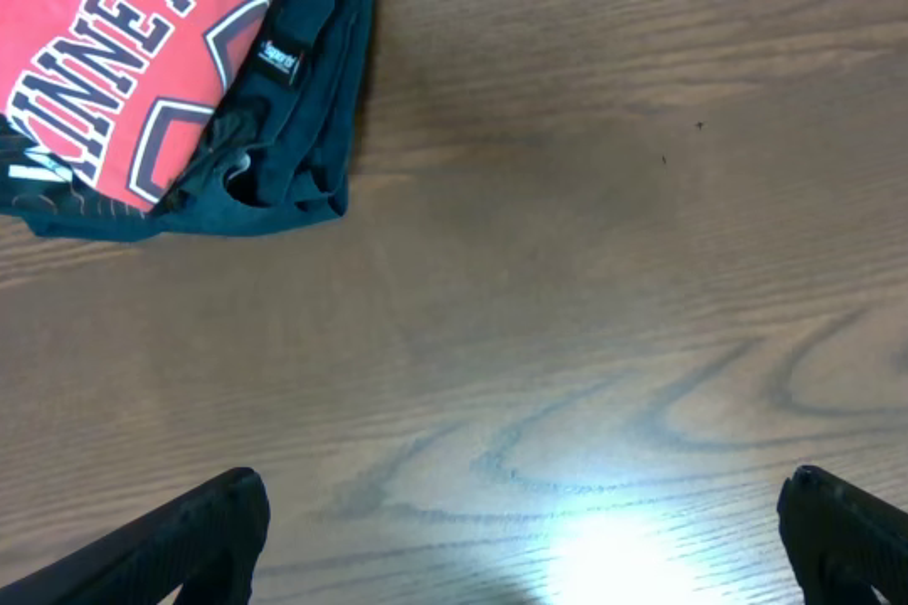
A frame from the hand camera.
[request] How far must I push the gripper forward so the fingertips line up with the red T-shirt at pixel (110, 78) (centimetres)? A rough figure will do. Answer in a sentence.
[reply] Counting only the direction the gripper points, the red T-shirt at pixel (110, 78) is ahead of the jaw tips by 24 cm.
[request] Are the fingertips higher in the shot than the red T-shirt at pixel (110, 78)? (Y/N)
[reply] N.
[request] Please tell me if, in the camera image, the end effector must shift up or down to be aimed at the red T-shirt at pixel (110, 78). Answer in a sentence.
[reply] To line up on the red T-shirt at pixel (110, 78), the camera view shows the gripper should go up.
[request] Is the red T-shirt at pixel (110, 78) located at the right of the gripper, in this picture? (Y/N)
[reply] N
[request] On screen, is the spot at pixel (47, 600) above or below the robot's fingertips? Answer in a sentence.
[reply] The spot at pixel (47, 600) appears below the robot's fingertips in the image.
